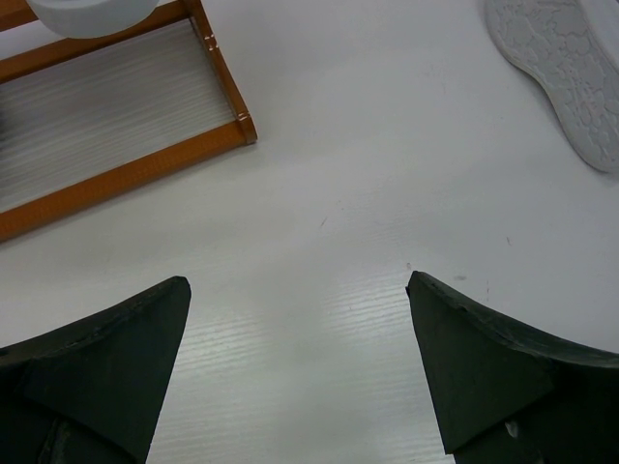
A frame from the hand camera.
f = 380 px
**Question:** how far is the sole-up white shoe @ column 562, row 41 in front of gripper along the direction its pointing
I need it in cm. Answer in a sentence.
**Answer:** Looking down the gripper's axis, the fingertips are behind the sole-up white shoe @ column 562, row 41 by 26.3 centimeters.

**Question:** The sole-up white shoe @ column 562, row 41, left or right of the fingertips, and how much? I need it in cm. Answer in a sentence.
**Answer:** The side offset from the fingertips to the sole-up white shoe @ column 562, row 41 works out to 22.8 centimeters right.

